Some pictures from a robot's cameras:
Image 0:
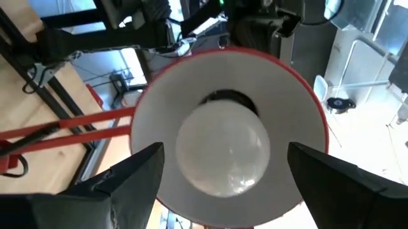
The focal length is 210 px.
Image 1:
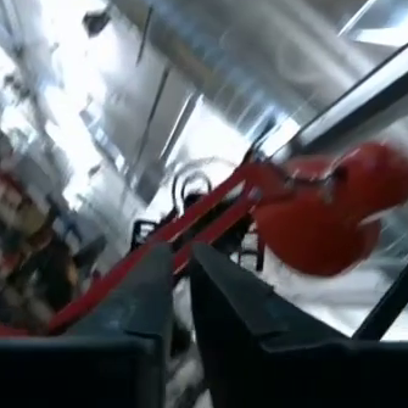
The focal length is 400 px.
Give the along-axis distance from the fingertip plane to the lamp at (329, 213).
Something like 22.2 cm.
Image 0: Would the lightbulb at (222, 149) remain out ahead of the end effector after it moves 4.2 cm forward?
No
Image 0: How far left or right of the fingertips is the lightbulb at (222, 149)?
Just about 0.1 cm left.
